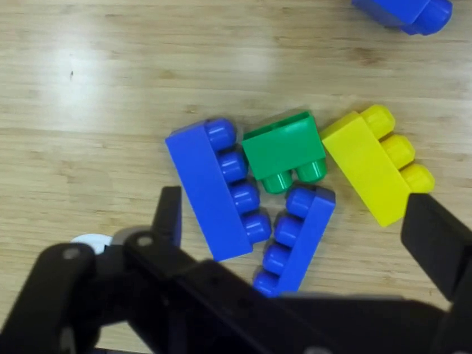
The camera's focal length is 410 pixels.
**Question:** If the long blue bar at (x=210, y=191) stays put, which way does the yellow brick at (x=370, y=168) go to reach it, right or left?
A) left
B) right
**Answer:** A) left

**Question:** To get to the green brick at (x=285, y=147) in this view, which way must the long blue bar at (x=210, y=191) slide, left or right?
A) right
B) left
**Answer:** A) right

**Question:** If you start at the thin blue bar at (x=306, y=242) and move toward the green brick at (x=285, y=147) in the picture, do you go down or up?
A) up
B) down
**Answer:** A) up

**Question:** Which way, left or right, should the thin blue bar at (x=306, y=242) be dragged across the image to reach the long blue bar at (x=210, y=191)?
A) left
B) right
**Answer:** A) left

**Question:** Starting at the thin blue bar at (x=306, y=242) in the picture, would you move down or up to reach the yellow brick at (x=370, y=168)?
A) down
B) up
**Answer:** B) up

